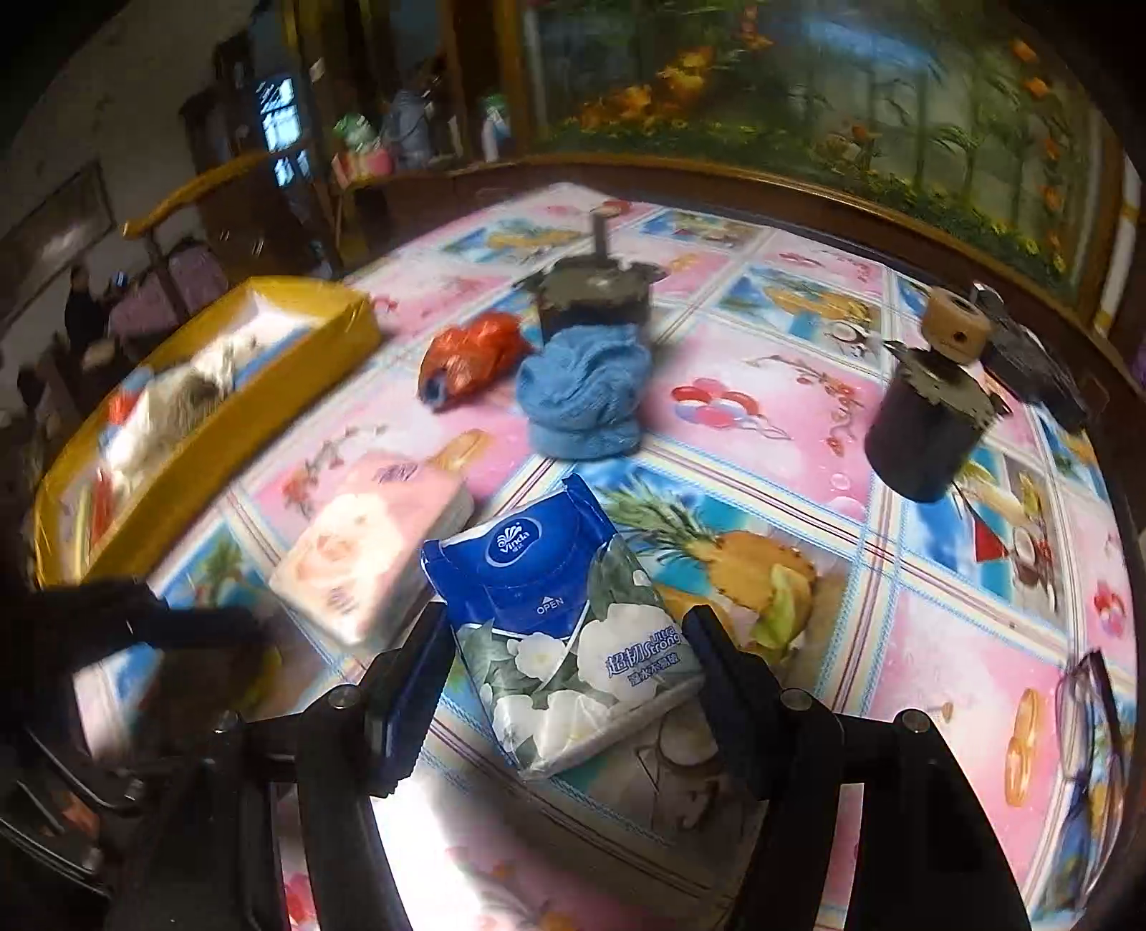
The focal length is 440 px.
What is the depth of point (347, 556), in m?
0.146
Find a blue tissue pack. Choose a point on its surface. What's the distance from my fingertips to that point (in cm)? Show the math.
Where the fingertips would meet: at (569, 616), depth: about 12.9 cm
Blue tissue pack: at (566, 631), depth: about 10.8 cm
Ahead = object depth - fingertip depth = 10.8 - 12.9 = -2.1 cm
Right of the fingertips: about -0.1 cm
Down from the fingertips: about -0.2 cm
Straight-line distance = sqrt(ahead^2 + right^2 + down^2) = sqrt((-2.1)^2 + (-0.1)^2 + (-0.2)^2) = 2.1 cm
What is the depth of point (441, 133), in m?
1.231
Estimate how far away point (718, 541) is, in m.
0.170
